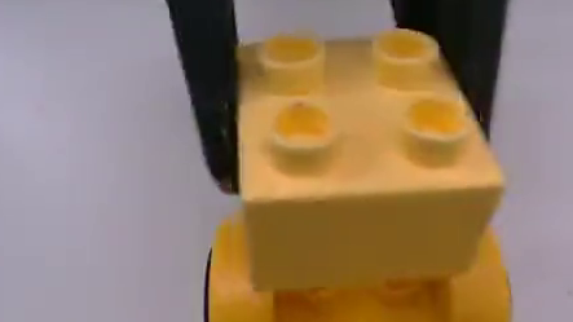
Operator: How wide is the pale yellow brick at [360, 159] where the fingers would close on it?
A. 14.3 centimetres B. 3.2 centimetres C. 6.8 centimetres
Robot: B
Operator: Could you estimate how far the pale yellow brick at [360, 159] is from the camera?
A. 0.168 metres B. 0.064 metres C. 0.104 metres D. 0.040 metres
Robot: B
